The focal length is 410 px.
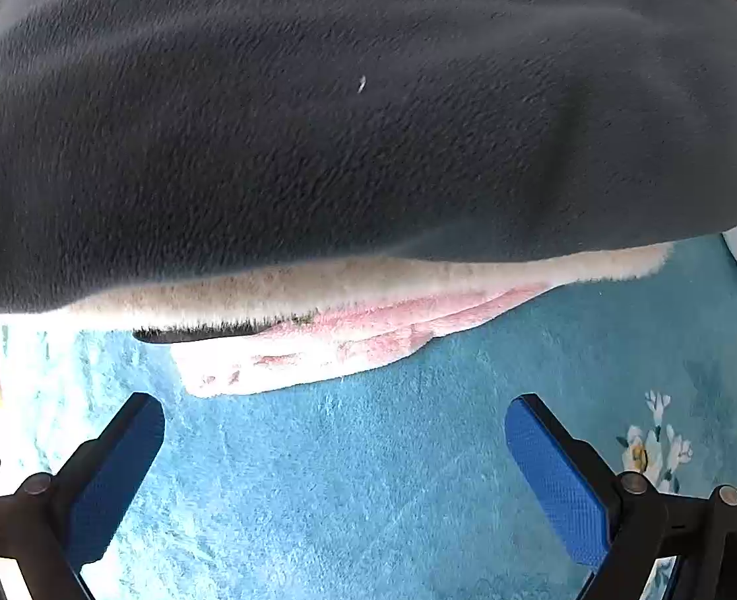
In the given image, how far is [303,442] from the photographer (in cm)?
26.2

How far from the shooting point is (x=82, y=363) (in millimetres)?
254

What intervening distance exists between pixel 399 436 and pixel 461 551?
0.330ft

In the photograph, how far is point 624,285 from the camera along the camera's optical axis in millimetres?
336

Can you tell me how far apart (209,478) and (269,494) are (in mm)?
43

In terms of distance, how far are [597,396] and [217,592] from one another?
32.8cm

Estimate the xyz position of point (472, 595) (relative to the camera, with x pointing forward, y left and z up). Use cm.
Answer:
(23.3, -8.1, -21.7)

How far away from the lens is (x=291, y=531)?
9.41 inches

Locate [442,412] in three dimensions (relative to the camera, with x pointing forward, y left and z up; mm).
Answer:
(281, -54, -80)

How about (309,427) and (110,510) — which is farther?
(309,427)

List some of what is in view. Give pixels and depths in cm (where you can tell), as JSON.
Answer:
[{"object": "teal bedspread", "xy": [346, 519], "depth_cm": 24.7}, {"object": "dark fleece garment", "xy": [307, 90]}]

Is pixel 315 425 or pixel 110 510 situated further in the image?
pixel 315 425

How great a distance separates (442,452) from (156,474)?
20.1 cm

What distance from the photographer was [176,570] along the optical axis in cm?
21.5

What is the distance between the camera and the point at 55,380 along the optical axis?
246 mm

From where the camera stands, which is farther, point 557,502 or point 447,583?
point 447,583

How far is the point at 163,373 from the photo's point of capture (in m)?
0.263

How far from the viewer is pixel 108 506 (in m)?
0.068
